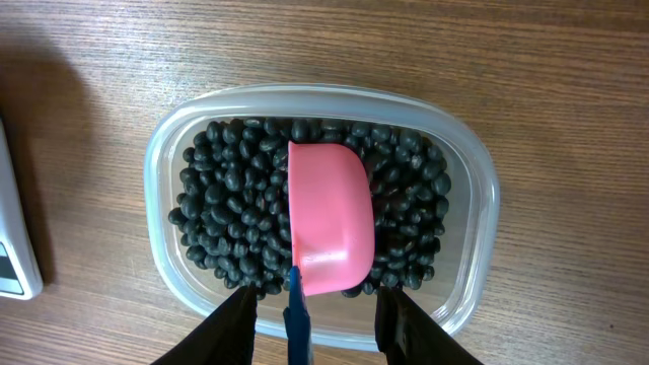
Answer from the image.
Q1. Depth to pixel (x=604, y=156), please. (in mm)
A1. 182 mm from the camera.

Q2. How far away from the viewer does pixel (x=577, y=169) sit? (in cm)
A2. Approximately 18.7 cm.

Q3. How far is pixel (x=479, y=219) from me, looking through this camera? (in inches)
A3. Pixel (x=479, y=219) sits about 5.3 in away.

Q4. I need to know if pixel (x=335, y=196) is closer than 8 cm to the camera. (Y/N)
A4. N

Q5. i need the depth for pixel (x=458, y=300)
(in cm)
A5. Somewhere near 14.5 cm.

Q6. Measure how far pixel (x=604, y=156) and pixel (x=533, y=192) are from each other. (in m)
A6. Just about 0.040 m.

